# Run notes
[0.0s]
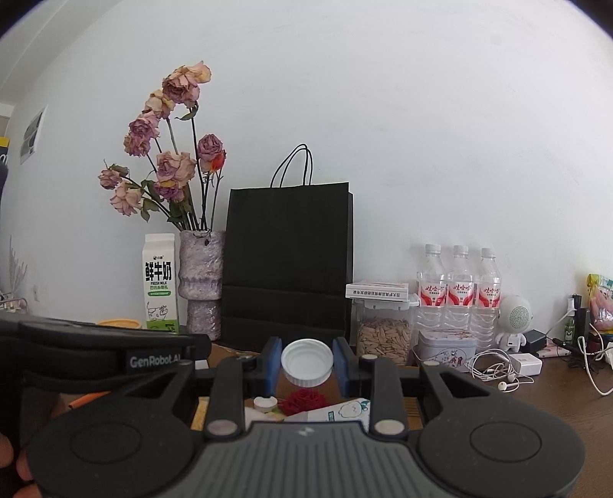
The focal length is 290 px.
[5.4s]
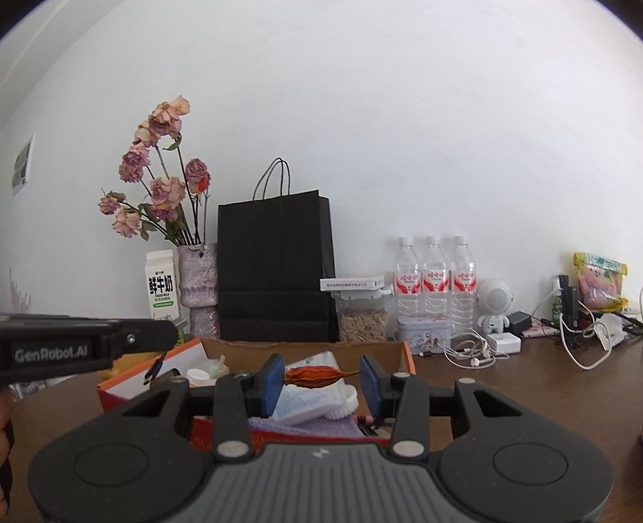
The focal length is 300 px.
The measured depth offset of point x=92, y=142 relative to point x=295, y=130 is 184 mm.
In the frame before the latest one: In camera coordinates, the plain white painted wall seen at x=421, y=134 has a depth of 549 mm.
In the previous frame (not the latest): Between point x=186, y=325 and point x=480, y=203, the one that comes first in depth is point x=480, y=203.
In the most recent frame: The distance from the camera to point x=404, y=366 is 342 mm.
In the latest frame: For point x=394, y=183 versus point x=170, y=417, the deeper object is point x=394, y=183.
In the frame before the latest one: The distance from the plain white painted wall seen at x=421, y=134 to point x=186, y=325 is 697 mm.
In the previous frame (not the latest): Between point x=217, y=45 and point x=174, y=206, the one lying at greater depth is point x=217, y=45.
